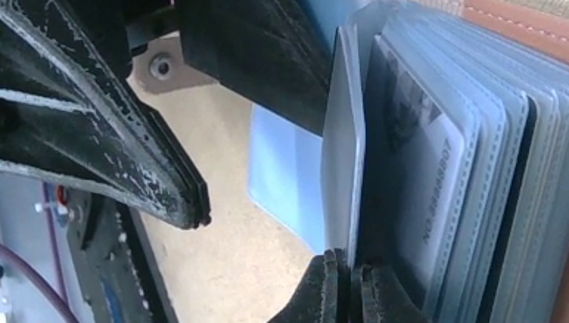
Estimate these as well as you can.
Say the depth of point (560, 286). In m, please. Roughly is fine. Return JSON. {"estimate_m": 0.14}
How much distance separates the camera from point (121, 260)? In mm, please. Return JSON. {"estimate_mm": 451}
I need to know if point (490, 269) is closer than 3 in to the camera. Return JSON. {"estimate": false}
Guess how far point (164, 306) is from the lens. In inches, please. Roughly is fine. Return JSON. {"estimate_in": 16}
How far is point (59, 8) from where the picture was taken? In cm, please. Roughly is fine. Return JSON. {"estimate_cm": 15}
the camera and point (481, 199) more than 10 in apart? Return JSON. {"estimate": false}
